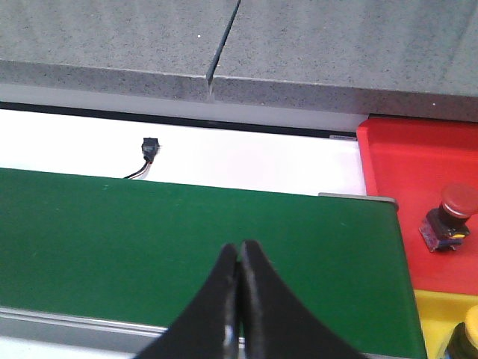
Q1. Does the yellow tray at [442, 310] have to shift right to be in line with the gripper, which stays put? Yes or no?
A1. No

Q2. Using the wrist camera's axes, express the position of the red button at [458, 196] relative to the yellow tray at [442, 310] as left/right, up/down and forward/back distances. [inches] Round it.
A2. right by 1, up by 4, forward by 1

